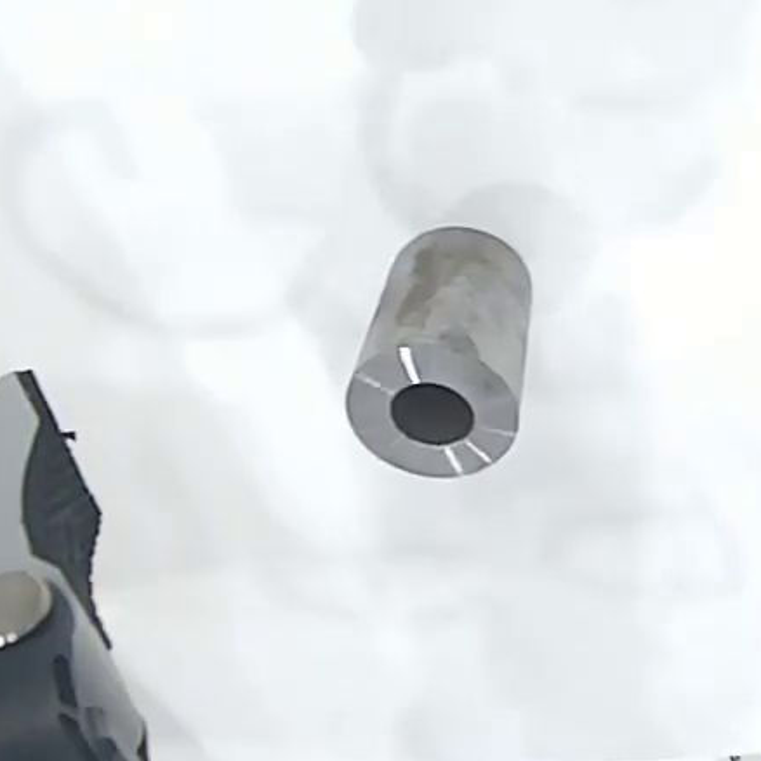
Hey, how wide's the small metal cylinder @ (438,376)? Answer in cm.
about 3.3 cm
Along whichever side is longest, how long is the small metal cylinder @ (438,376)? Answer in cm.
about 5.7 cm
